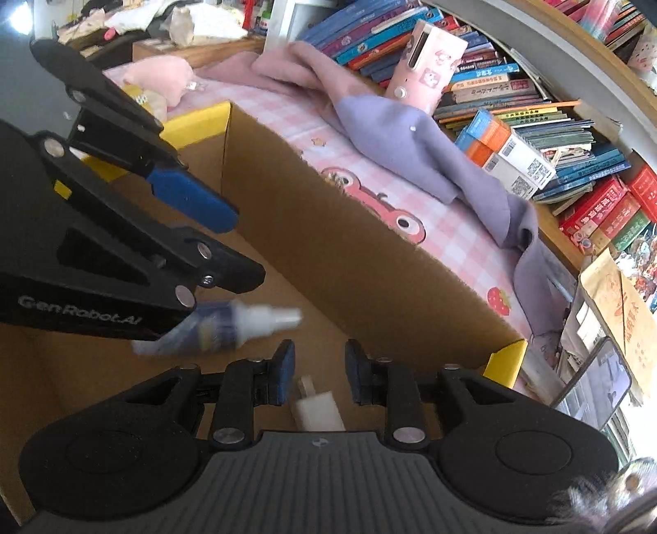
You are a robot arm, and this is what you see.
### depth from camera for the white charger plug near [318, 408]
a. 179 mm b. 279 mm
a.

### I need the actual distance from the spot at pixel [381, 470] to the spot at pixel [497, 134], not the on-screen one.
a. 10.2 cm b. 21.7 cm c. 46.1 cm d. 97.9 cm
c.

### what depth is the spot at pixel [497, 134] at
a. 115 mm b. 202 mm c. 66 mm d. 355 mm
d.

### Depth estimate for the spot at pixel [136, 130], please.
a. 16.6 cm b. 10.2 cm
b.

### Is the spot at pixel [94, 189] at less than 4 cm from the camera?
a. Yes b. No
b.

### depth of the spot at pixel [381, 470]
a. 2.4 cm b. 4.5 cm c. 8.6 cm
b.

